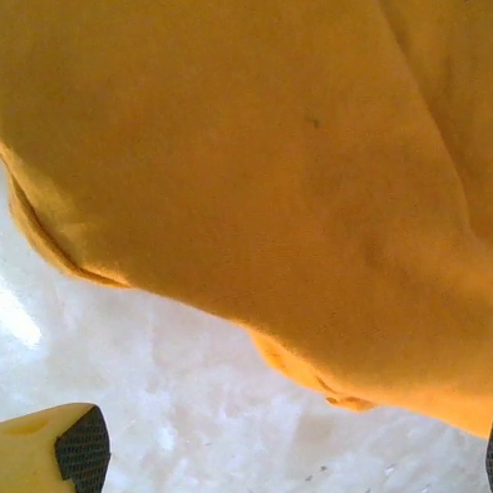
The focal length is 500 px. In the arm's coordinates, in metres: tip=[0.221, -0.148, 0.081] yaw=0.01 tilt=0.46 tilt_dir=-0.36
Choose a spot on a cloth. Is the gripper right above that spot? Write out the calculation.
Cloth: pixel (430, 185)
Going straight down, the gripper lands at: (198, 243)
Error right in the image ≈ 0.061 m
Error up in the image ≈ 0.017 m
Image right, in the arm's axes = (cos(yaw), sin(yaw)) = (cos(0.01), sin(0.01)) = (1.000, 0.010)
Image up, in the arm's axes = (-sin(yaw), cos(yaw)) = (-0.010, 1.000)
Move = error right × image right + error up × image up = 0.061 × (1.000, 0.010) + 0.017 × (-0.010, 1.000) = (0.061, 0.018) m
New position = tip + move = (0.221, -0.148) + (0.061, 0.018) = (0.282, -0.130) m
Distance to move = √(0.061² + 0.018²) = 0.064 m
Lined up (within 0.02 m)? 0.064 ≥ 0.02, so no
